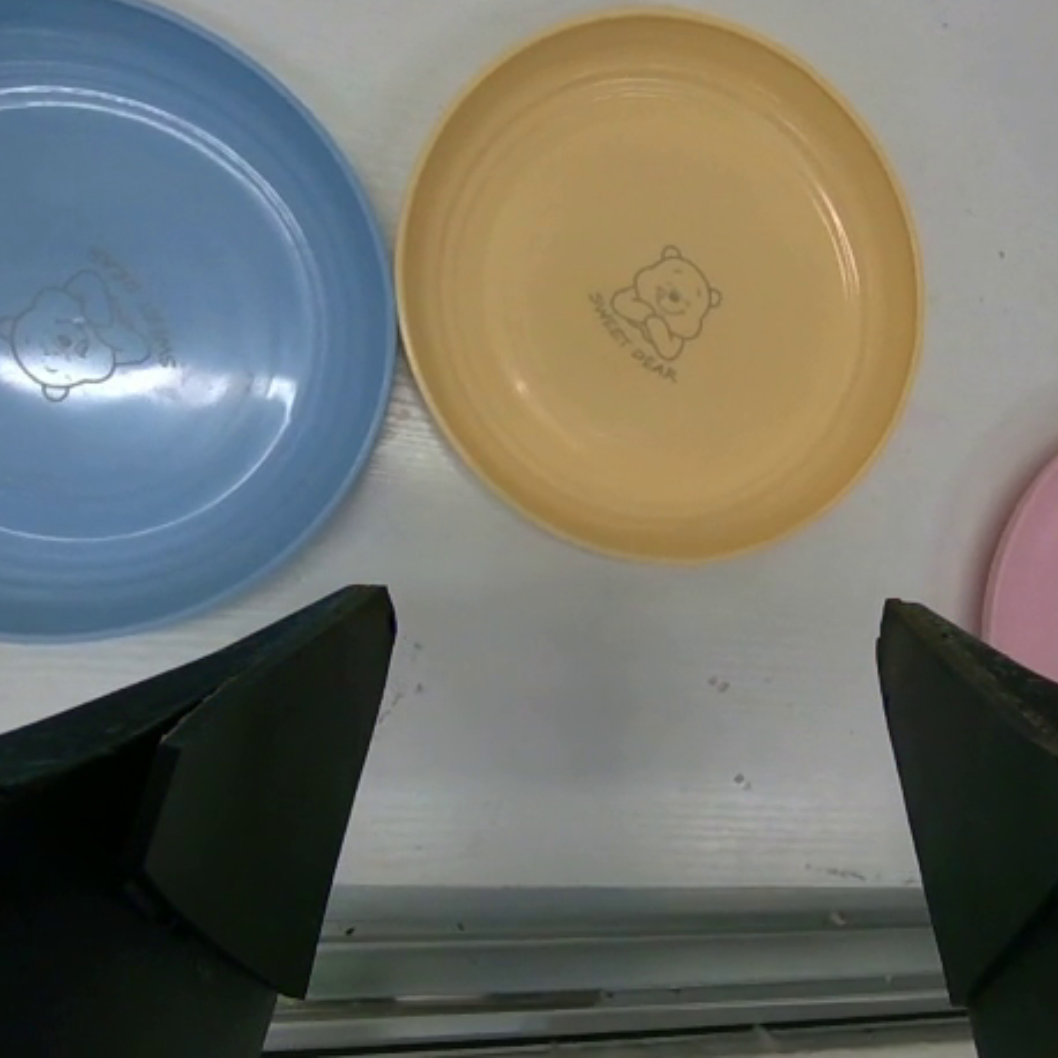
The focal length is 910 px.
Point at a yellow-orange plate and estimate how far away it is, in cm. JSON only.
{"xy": [661, 271], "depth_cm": 34.5}
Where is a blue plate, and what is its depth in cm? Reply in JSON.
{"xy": [160, 306], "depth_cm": 29.4}
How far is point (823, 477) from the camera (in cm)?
35.4
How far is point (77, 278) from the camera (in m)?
0.29
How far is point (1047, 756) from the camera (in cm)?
8.2
